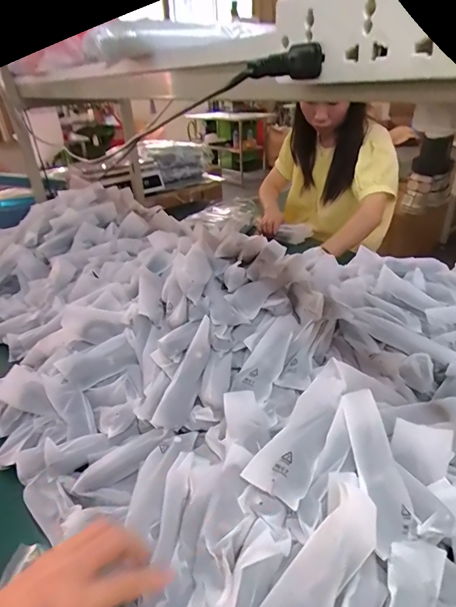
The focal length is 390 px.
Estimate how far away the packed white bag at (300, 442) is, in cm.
43.3
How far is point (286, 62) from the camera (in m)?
0.225
